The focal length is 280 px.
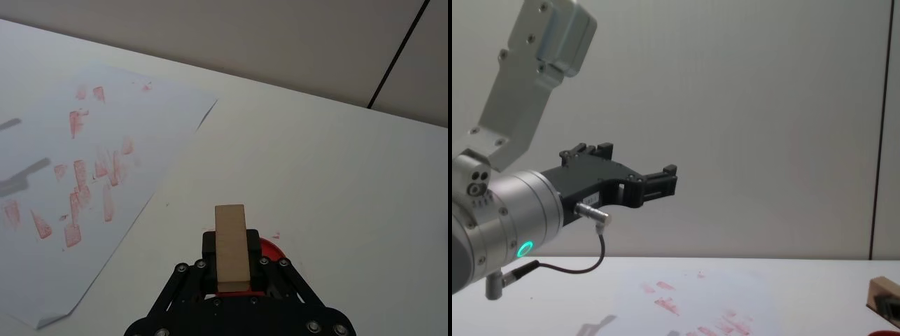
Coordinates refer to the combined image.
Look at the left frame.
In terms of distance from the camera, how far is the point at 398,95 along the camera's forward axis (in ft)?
1.220

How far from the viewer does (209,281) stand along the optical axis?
0.141 metres

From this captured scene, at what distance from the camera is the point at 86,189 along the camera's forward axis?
0.941 ft

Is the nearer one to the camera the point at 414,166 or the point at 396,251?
the point at 396,251

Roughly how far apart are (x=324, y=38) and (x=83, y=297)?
1.302ft

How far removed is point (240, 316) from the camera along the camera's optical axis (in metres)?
0.102

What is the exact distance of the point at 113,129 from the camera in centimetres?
32.8

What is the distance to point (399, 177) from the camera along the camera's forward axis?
31.1 centimetres

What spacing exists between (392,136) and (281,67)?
17.7 centimetres

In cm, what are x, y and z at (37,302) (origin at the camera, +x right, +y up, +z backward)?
(-16.2, -11.6, -23.4)

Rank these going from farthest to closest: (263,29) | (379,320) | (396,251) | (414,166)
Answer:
(263,29) > (414,166) > (396,251) > (379,320)

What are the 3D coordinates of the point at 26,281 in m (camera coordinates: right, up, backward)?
(-0.176, -0.101, -0.241)

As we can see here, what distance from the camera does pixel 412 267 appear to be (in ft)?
0.844

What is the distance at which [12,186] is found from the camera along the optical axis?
28.5 centimetres

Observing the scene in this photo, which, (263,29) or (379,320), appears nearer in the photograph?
(379,320)

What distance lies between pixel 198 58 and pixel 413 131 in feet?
1.056

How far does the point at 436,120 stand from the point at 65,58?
535mm

